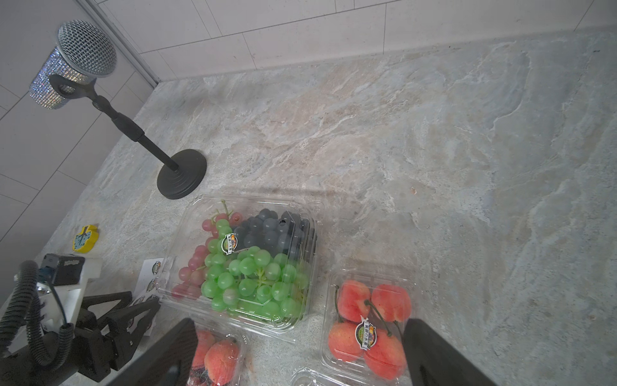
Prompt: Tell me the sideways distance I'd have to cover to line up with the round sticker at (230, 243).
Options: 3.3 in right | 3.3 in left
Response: 3.3 in left

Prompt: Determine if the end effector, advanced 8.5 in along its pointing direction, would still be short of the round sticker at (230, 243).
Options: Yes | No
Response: No

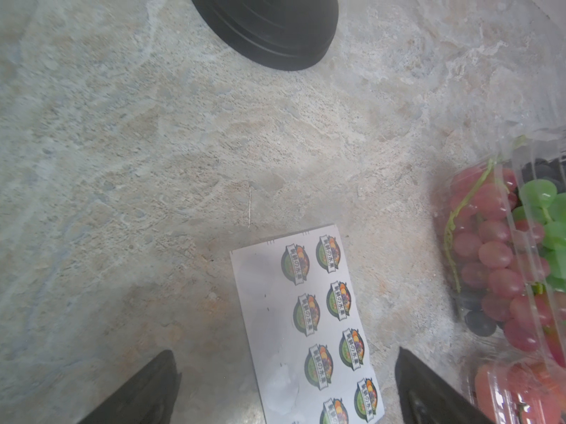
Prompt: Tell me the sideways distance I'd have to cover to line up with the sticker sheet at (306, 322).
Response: 0.4 in right.

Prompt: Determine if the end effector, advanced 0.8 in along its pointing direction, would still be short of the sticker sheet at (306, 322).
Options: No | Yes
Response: Yes

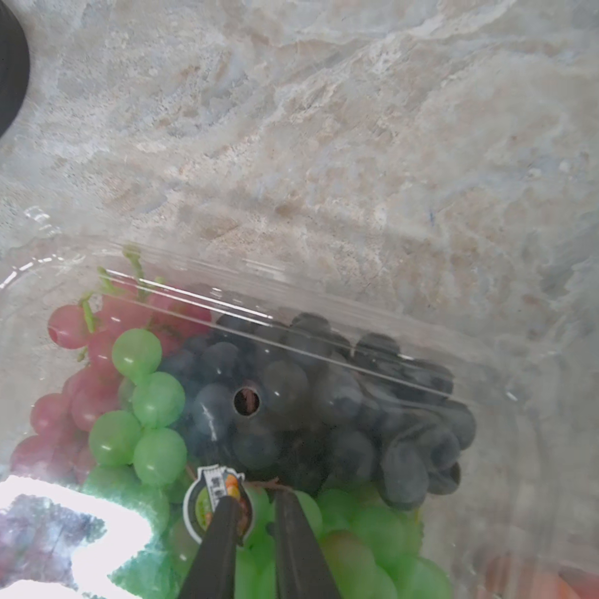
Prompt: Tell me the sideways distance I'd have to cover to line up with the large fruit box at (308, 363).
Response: 0.8 in right.

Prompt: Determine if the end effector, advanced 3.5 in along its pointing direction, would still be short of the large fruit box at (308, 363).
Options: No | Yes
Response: No

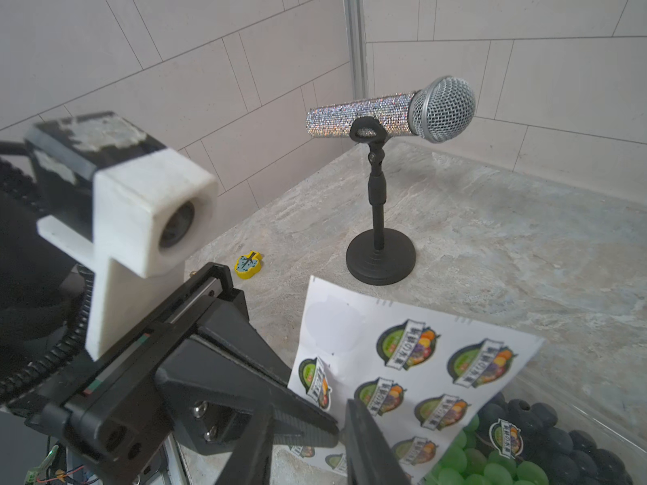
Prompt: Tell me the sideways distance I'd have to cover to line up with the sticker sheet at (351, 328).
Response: 0.6 in right.

